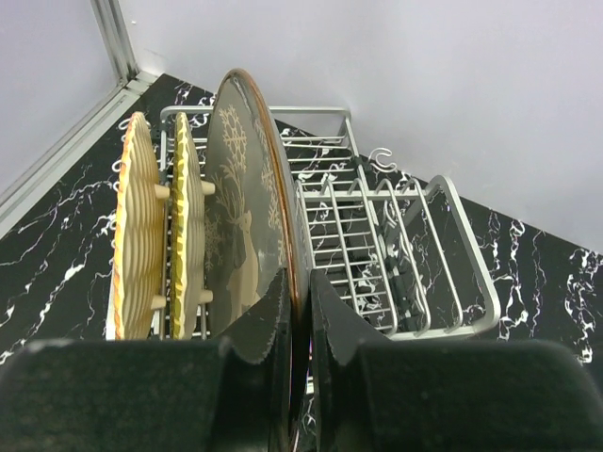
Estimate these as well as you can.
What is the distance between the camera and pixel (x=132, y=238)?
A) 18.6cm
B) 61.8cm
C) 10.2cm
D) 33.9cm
A
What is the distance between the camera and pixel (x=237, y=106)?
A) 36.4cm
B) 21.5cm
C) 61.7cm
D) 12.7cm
B
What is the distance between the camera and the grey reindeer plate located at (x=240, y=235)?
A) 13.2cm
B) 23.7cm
B
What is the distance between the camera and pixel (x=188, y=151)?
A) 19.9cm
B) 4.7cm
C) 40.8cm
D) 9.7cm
A
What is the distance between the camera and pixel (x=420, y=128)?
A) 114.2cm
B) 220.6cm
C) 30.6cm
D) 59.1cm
D
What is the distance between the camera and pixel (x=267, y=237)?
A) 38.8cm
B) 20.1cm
B
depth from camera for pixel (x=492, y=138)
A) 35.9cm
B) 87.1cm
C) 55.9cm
C
